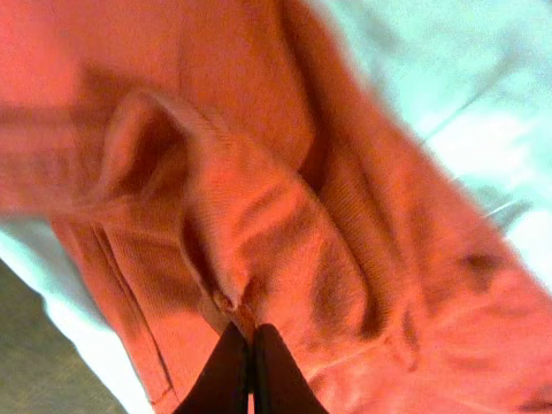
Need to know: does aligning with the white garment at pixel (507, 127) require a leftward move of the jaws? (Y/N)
N
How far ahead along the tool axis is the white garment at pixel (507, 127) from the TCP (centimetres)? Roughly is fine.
Approx. 6 cm
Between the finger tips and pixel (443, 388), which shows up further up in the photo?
The finger tips
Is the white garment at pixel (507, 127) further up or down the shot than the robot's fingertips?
Up
